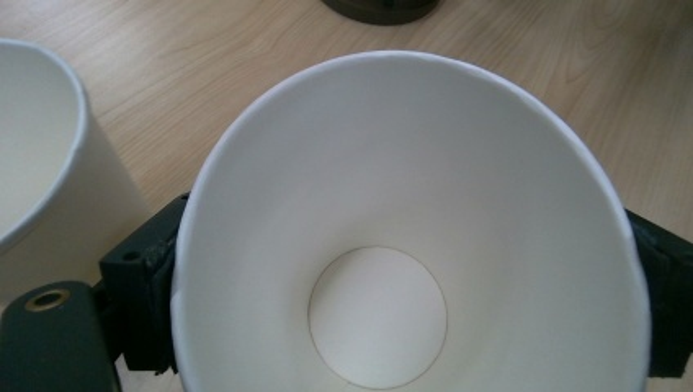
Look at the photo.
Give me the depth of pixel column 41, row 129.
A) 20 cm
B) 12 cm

B) 12 cm

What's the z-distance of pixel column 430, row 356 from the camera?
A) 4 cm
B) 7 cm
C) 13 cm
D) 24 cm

C) 13 cm

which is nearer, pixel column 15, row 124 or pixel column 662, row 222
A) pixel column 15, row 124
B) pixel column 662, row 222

A) pixel column 15, row 124

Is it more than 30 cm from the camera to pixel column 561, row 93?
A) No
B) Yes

A) No

